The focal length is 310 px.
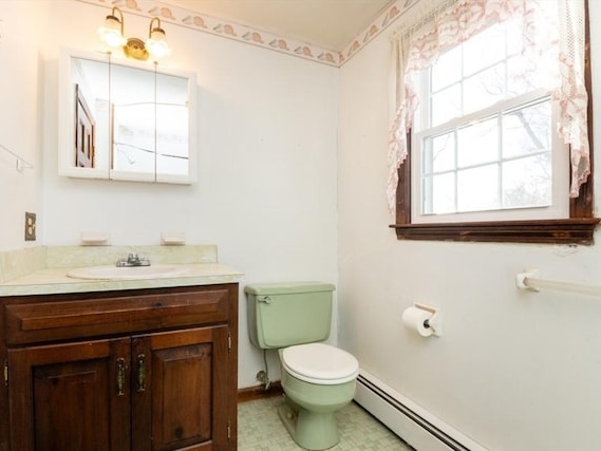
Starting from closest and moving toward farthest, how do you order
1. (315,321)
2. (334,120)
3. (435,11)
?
(435,11)
(315,321)
(334,120)

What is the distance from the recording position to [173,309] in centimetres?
122

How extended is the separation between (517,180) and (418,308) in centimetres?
70

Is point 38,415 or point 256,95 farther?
point 256,95

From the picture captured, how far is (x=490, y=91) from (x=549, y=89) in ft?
1.00

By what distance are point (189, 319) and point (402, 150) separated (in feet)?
4.21

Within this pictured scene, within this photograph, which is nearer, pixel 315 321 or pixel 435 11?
pixel 435 11

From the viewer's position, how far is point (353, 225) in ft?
6.75

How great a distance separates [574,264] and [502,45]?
0.88 m

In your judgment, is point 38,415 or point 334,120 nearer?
point 38,415

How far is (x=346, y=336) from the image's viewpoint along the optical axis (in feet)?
6.92

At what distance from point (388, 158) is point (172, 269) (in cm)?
125

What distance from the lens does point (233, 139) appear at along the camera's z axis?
6.31 feet

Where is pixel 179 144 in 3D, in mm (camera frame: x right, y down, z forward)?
(-682, -456, 1731)

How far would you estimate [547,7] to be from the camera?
1022 mm

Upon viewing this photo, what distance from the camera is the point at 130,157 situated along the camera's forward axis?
5.35 ft

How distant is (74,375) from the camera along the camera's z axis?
3.57ft

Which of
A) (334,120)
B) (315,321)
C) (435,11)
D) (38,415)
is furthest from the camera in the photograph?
(334,120)

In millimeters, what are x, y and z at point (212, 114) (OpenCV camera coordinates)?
(-529, -667, 1862)

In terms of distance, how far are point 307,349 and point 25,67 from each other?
72.1 inches

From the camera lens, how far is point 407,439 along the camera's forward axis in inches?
60.0

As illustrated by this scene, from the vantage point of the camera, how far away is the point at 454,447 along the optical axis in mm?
1289

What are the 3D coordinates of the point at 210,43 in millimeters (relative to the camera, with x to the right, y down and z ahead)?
(-543, -1095, 1866)
